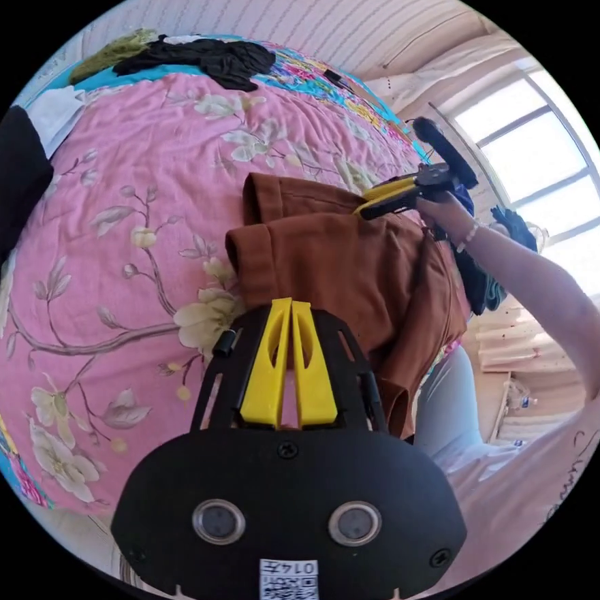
- Q: distance between the point at 156,417 and the point at 180,354 (inches)? A rough figure will do. Digits only.
= 3
- Can you see whether the point at 180,354 or the point at 191,227 is farther from the camera?
= point at 191,227
- Can you measure the point at 265,213 to the point at 191,227 (inches)? A rough figure will do. Digits only.
= 3
- Given the point at 166,201 and the point at 156,417, return the one farther from the camera.
= point at 166,201
- What's the camera's distance to the point at 149,187 (inches)? A rough figure will do. Digits only.
= 6
- What is the distance between the camera and the point at 265,213 (inches)? A rough figure will do. Digits only.
= 8
